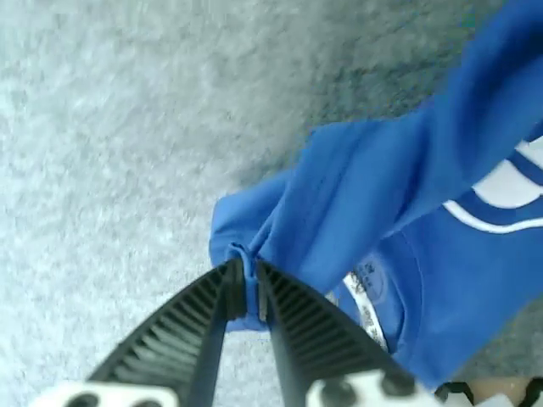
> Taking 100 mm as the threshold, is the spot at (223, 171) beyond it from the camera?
yes
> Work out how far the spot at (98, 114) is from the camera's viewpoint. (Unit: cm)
23.6 cm
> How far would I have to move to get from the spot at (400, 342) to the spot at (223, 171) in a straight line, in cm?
14.1 cm
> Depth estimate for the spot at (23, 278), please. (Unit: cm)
27.5 cm
